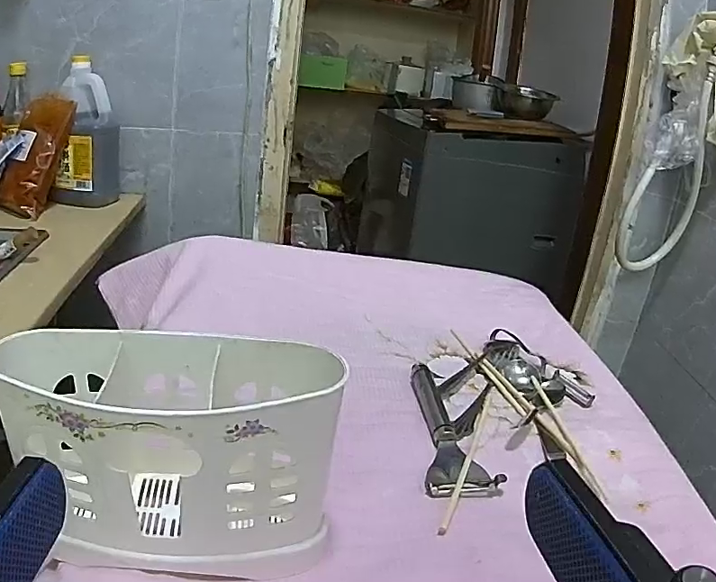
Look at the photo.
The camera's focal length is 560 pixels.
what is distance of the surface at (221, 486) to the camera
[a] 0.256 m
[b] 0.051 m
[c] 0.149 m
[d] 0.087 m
a
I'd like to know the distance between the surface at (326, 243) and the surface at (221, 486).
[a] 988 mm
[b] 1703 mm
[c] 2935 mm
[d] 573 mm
b
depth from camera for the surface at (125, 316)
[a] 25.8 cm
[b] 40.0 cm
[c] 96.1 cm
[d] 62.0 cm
d
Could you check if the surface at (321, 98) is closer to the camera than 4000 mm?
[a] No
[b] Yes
b
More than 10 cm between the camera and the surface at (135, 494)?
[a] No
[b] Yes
b
